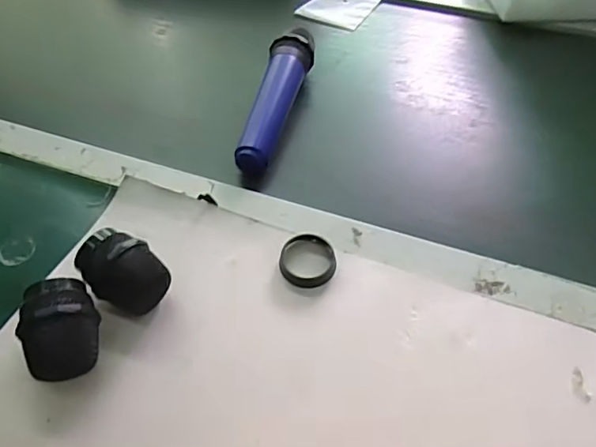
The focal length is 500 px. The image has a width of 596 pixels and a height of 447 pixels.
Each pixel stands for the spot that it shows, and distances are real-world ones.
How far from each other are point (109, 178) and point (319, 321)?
9.43 inches

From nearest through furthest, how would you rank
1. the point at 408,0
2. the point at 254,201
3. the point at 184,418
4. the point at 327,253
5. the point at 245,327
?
the point at 184,418 → the point at 245,327 → the point at 327,253 → the point at 254,201 → the point at 408,0

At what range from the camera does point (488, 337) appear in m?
0.343

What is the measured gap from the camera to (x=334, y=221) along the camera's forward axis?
41.7 cm

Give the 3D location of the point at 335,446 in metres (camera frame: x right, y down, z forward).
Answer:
(0.022, 0.133, 0.296)

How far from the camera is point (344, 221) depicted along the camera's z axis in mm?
416

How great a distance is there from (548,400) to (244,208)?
0.263m

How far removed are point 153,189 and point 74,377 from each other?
0.170 m

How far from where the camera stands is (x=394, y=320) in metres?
0.349

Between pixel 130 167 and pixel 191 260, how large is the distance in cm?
13.3

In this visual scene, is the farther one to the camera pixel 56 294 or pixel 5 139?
pixel 5 139

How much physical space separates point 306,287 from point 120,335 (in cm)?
13.7

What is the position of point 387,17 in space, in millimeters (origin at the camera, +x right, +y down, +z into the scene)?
(121, -277, 667)

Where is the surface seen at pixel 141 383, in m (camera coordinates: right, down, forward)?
(-0.103, 0.105, 0.326)

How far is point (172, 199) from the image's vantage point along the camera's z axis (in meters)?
0.425

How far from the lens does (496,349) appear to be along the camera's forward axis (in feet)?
1.107

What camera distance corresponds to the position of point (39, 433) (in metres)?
0.305

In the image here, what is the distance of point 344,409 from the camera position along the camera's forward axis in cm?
30.9

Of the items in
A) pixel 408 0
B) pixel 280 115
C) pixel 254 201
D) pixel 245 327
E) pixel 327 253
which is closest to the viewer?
pixel 245 327

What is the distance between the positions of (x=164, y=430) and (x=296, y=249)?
6.11 inches

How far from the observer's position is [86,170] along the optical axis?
460 millimetres

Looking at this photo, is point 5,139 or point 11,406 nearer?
point 11,406

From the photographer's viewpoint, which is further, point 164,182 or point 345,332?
point 164,182
